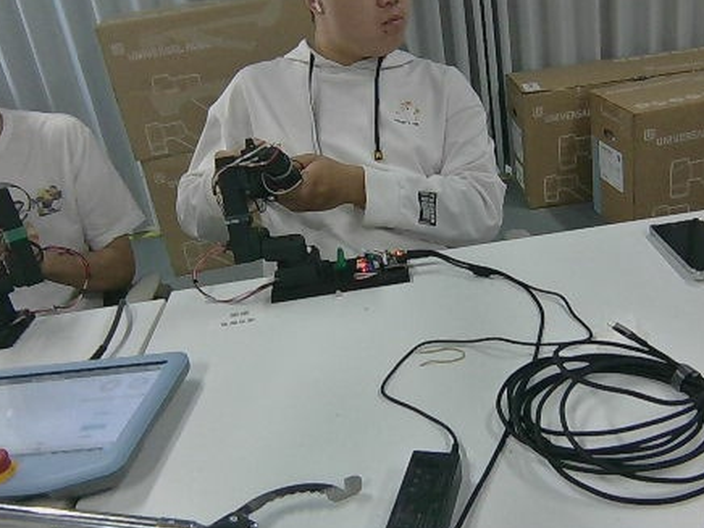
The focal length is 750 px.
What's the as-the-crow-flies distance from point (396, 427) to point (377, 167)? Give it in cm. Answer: 64.9 cm.
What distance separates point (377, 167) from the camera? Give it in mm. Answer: 1319 mm.
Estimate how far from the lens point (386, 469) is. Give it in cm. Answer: 71.2 cm.
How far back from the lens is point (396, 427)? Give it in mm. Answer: 764 mm.
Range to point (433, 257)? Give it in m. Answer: 1.089 m.
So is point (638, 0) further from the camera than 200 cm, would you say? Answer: Yes.
